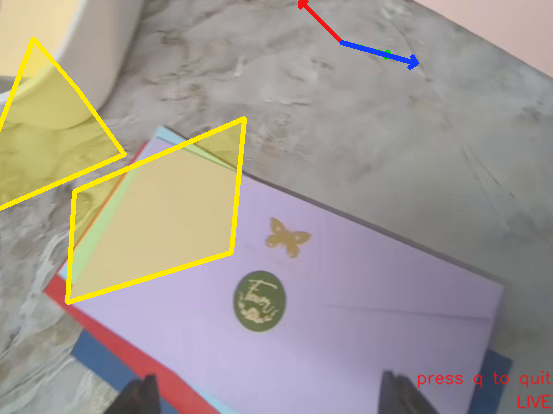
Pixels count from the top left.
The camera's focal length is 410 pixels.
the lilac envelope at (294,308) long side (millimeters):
219
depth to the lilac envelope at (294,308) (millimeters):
223
